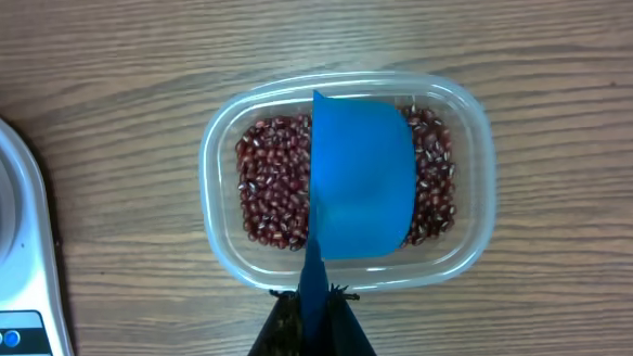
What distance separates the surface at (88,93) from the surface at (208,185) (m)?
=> Around 0.149 metres.
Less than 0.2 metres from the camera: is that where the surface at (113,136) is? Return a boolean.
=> False
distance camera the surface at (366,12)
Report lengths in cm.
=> Around 24.8 centimetres.
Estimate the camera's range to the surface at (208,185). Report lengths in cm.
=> Around 19.3 centimetres.
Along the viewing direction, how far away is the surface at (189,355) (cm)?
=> Around 28.4 centimetres.
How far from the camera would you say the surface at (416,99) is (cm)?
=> Around 20.1 centimetres.
